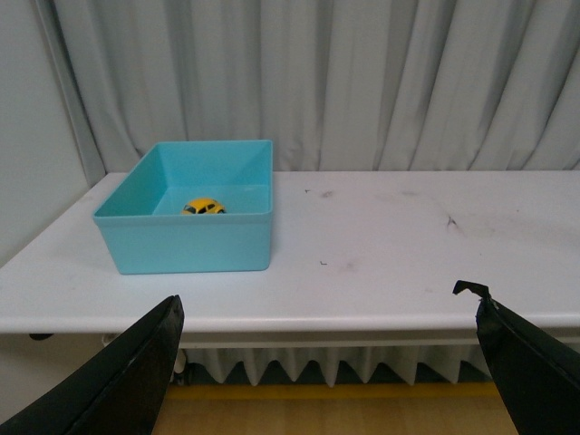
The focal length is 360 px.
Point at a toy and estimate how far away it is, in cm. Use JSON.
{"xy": [200, 206], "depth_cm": 60.6}
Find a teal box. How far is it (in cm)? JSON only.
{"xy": [176, 180], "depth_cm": 75.1}
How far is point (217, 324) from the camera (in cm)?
43.8
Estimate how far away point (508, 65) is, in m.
0.69
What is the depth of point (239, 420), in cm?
90.6
